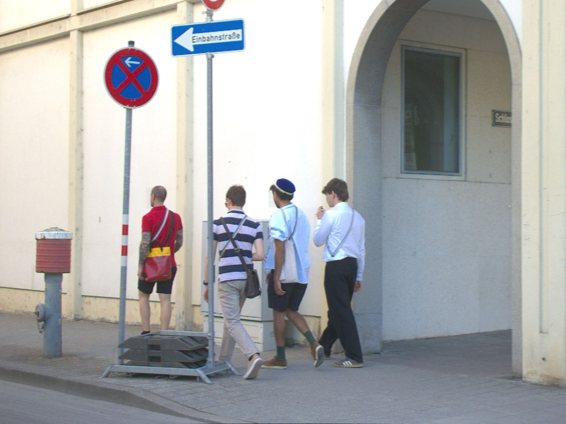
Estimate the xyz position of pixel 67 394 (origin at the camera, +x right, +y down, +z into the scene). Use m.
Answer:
(-2.01, 1.70, 11.35)

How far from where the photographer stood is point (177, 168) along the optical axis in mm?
15360

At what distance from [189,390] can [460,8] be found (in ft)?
18.7

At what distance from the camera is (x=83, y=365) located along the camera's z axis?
40.8 feet

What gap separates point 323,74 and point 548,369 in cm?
433

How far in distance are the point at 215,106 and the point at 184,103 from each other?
640mm

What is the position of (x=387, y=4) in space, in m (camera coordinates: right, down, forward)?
(1.06, -2.10, 12.32)

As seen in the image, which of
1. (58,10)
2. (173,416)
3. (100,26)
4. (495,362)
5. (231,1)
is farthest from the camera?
(58,10)

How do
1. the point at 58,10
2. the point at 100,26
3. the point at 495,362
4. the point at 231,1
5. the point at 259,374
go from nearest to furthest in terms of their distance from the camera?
the point at 259,374 → the point at 495,362 → the point at 231,1 → the point at 100,26 → the point at 58,10

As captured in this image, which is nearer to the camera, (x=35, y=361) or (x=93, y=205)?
(x=35, y=361)

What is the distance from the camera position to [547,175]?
10498 mm

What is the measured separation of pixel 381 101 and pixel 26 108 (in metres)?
7.92

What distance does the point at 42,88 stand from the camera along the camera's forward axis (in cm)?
1838

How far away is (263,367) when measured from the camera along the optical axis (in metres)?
11.0

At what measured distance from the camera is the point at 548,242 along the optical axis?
10.5 metres

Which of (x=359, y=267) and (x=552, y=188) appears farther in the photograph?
(x=359, y=267)

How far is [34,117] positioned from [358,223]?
8.34m

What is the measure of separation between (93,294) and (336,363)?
652 centimetres

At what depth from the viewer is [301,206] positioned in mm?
11547

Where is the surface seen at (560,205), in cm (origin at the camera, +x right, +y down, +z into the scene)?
(237, -6, 1035)

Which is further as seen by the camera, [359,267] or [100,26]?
[100,26]

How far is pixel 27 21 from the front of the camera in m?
18.8

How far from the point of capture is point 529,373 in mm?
10751
